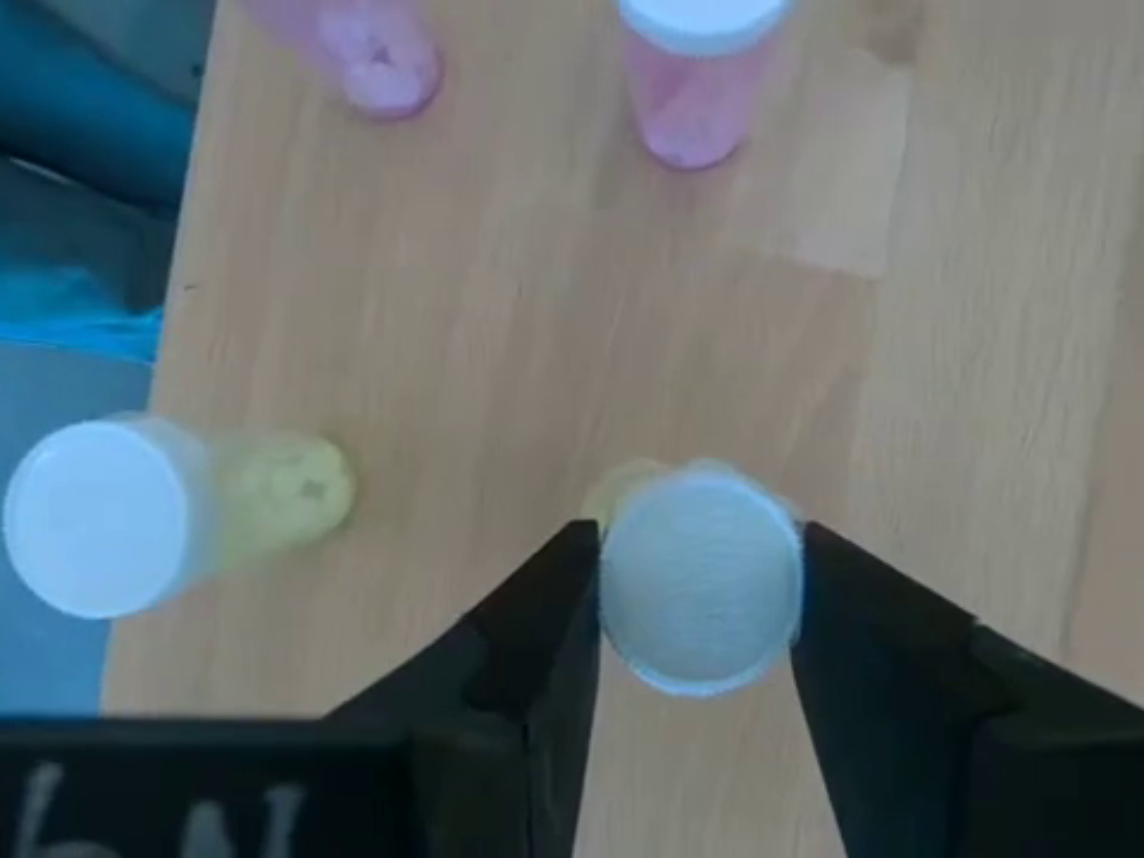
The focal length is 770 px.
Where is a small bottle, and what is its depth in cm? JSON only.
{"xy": [697, 39], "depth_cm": 9.7}
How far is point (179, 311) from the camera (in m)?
0.164
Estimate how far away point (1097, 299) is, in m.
0.150
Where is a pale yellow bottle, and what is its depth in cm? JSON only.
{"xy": [151, 504], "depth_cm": 9.7}
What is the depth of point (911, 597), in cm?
7.8
